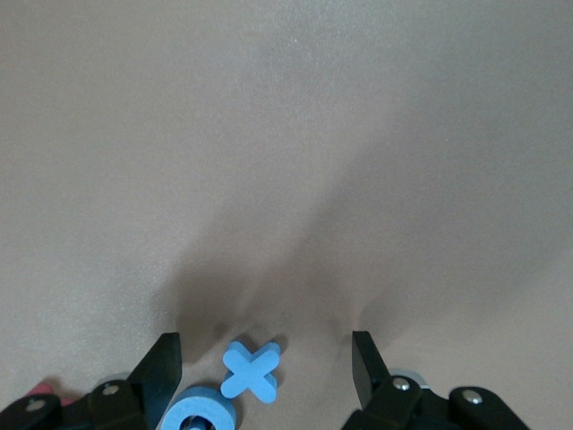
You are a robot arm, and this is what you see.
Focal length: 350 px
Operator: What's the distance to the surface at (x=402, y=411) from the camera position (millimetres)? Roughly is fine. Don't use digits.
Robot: Ninety-four millimetres
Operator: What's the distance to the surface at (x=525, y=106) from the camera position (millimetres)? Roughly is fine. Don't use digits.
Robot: One hundred forty-eight millimetres
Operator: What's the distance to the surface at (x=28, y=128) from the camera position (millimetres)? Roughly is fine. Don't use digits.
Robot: One hundred forty-five millimetres
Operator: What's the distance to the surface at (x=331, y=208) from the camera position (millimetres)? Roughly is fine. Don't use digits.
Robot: One hundred fifty millimetres
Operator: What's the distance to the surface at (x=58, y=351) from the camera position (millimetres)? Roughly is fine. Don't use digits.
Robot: One hundred fifty-four millimetres
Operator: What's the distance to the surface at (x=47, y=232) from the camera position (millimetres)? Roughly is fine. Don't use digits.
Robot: One hundred forty-nine millimetres
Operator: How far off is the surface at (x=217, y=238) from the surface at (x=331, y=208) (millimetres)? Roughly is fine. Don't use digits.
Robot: Fifty-one millimetres
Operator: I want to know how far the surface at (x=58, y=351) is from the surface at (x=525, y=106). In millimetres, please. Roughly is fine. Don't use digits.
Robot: Two hundred thirty-two millimetres
